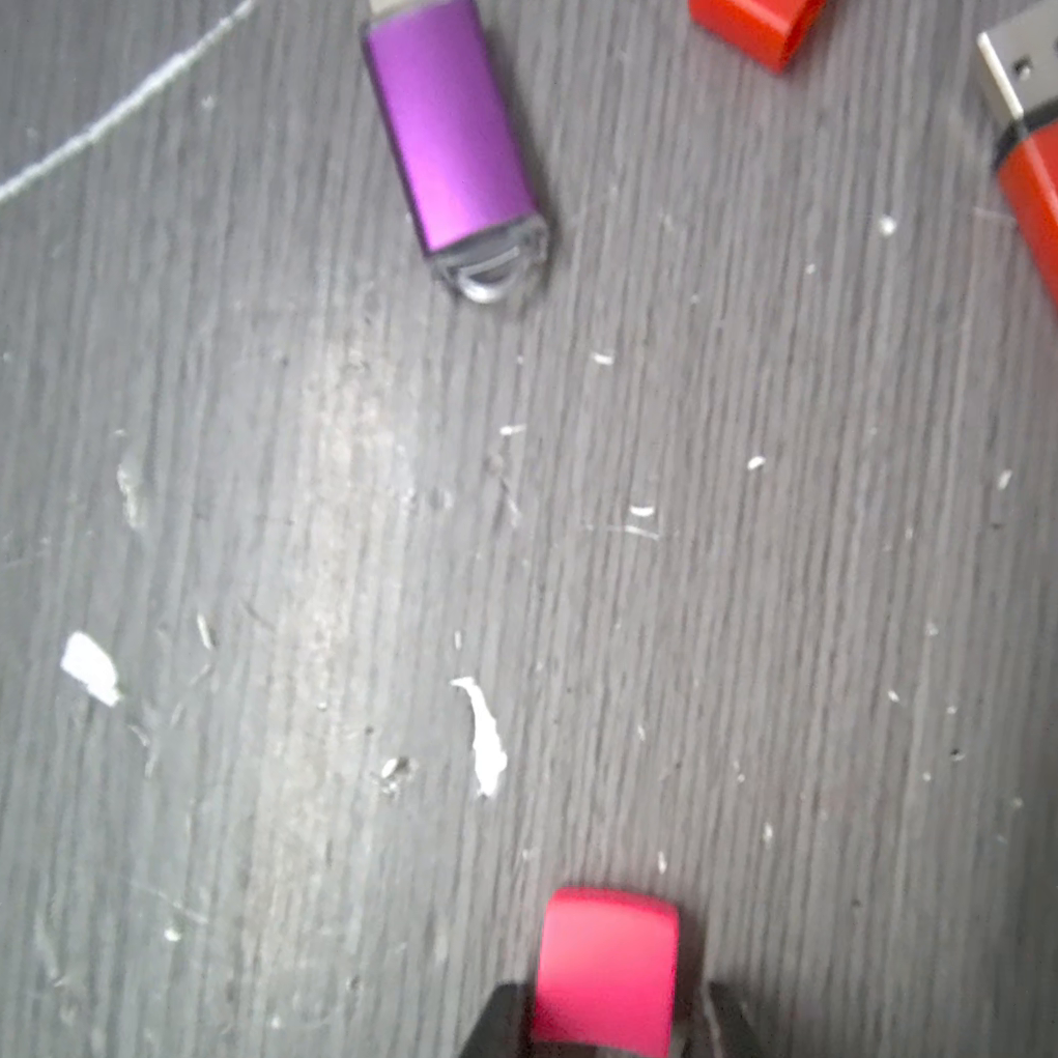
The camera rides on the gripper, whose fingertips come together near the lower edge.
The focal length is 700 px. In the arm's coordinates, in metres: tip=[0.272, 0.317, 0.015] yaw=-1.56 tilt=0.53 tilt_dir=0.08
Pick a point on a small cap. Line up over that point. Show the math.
Small cap: at (605, 952)
Going straight down, the gripper lands at: (628, 1016)
Gap right in the picture ≈ -0.003 m
Gap up in the picture ≈ 0.010 m
Picture right, in the arm's axes = (cos(yaw), sin(yaw)) = (cos(-1.56), sin(-1.56)) = (0.011, -1.000)
Picture up, in the arm's axes = (-sin(yaw), cos(yaw)) = (1.000, 0.011)
Move = gap right * picture right + gap up * picture up = -0.003 * (0.011, -1.000) + 0.010 * (1.000, 0.011) = (0.010, 0.003) m
Target = tip + move = (0.272, 0.317) + (0.010, 0.003) = (0.282, 0.320) m
Distance to move = sqrt(0.010^2 + 0.003^2) = 0.010 m
Lined up before moving (within 0.02 m)? 0.010 < 0.02, so yes
